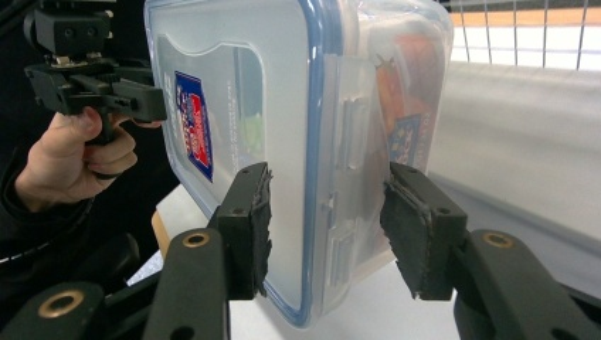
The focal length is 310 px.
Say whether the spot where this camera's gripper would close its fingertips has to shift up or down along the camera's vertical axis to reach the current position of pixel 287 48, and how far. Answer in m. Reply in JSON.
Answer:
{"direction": "up", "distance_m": 0.039}

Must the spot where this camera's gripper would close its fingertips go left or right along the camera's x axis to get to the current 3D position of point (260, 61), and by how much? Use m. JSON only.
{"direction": "left", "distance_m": 0.021}

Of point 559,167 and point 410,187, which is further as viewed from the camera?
point 559,167

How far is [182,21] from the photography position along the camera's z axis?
182mm

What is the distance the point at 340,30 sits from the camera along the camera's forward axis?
7.2 centimetres

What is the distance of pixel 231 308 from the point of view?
320 mm

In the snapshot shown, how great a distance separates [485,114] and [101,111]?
34.4 cm

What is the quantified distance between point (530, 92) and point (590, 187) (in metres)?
0.112

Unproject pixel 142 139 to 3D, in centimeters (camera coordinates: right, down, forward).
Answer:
(-59.4, -11.4, 115.7)

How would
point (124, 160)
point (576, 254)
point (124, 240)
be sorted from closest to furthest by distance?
point (576, 254)
point (124, 160)
point (124, 240)

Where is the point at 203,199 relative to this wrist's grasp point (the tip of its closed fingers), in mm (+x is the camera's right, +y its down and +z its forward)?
(-79, 15, 113)

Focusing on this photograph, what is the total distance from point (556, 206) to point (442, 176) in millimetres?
83

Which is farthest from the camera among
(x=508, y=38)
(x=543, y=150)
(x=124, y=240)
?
(x=124, y=240)

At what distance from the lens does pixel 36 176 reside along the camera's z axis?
0.907 ft

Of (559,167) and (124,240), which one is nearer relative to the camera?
(559,167)

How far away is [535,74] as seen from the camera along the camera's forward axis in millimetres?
297

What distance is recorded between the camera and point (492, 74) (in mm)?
324

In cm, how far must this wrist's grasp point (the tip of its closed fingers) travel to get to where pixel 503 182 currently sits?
20.4

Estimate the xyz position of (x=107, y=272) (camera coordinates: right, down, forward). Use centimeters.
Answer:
(-27.4, 14.7, 43.5)

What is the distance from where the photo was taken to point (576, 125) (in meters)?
0.246

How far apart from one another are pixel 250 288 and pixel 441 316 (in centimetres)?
20.6

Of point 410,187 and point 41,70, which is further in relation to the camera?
point 41,70

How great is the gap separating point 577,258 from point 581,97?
14.2 centimetres

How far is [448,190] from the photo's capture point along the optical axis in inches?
10.99

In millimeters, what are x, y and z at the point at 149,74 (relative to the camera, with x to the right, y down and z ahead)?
(-132, -83, 268)

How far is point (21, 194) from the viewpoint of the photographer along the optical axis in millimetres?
302

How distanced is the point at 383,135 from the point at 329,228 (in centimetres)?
3.3
